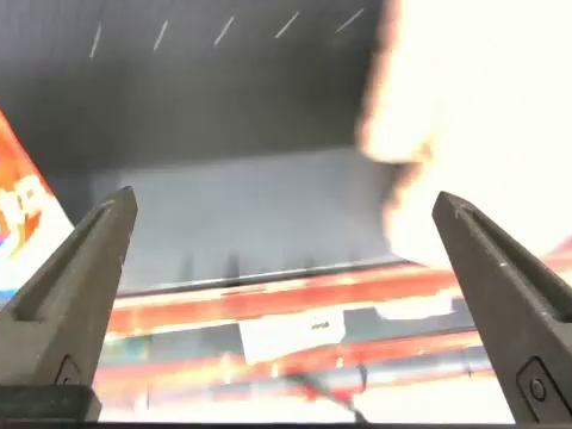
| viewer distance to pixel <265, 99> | 475 millimetres |
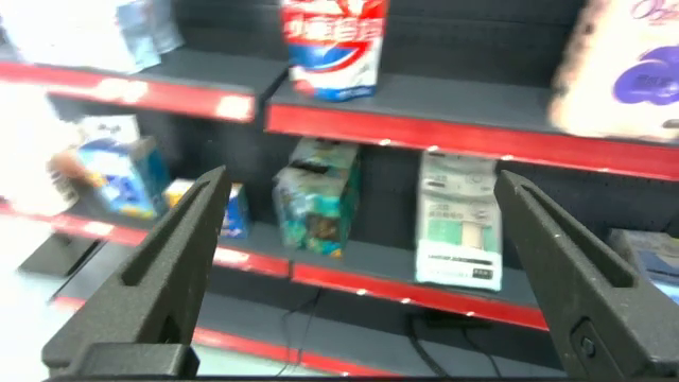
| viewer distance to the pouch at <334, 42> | 482 millimetres |
